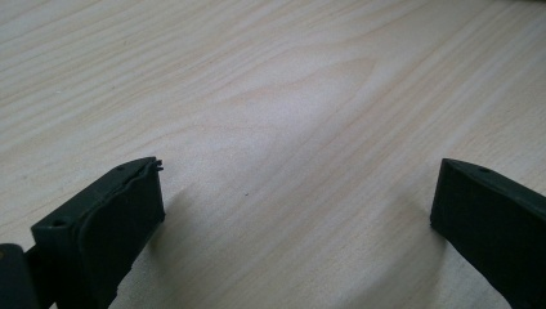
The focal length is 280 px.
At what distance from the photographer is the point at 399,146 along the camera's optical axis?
10.9 centimetres

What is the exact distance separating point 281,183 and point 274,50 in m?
0.07

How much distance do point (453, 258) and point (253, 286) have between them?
0.218ft

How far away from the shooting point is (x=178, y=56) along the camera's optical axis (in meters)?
0.13

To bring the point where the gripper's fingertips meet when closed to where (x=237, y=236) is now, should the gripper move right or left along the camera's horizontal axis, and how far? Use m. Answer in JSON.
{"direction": "left", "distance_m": 0.022}

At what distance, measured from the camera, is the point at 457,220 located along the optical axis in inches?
2.97

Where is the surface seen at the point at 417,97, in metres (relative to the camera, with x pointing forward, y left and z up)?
(0.119, -0.062, 0.025)

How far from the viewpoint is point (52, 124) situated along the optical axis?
0.376 feet

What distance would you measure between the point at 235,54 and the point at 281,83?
27 mm

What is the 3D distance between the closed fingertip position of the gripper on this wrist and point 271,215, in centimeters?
2.3

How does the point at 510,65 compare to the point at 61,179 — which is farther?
the point at 510,65

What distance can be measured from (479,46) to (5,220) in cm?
20.8

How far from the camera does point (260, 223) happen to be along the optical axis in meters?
0.10

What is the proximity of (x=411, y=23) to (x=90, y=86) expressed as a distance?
6.07 inches

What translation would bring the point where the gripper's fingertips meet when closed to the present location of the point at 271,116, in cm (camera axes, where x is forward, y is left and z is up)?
(0.2, 1.0, 2.3)

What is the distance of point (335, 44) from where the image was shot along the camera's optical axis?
0.435ft

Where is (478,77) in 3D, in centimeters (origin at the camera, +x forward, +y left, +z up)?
(12.3, -9.1, 3.4)

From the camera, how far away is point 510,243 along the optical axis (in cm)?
6.0

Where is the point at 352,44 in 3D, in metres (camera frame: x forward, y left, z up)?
(0.132, -0.038, 0.052)

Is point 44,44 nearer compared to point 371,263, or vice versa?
point 371,263

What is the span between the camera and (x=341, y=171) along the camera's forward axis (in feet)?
0.34

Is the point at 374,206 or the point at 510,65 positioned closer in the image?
the point at 374,206

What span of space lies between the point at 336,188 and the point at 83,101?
112 millimetres

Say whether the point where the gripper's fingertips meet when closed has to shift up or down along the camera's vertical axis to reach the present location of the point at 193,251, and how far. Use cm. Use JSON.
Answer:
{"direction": "down", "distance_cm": 2.5}

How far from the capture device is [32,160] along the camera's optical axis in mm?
108
